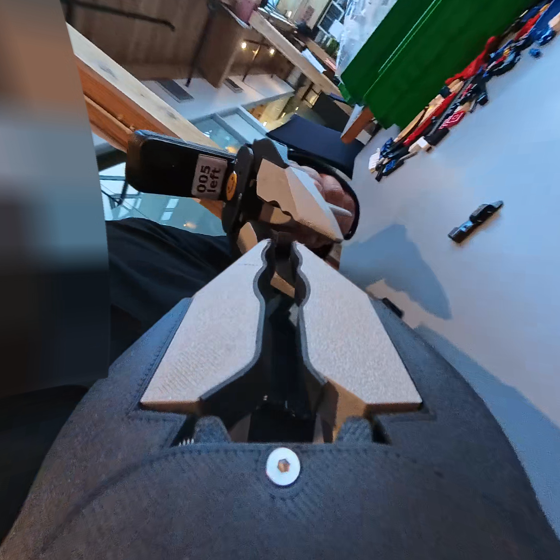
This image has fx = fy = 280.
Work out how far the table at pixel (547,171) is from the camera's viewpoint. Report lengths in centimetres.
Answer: ~17.7 centimetres
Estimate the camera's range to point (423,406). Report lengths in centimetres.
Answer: ~6.5 centimetres
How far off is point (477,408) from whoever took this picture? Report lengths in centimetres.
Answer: ~6.4 centimetres
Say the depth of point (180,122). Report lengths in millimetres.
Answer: ~1090 millimetres
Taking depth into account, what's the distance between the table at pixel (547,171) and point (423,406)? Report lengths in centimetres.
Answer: ~20.3 centimetres
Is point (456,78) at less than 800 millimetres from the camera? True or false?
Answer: true
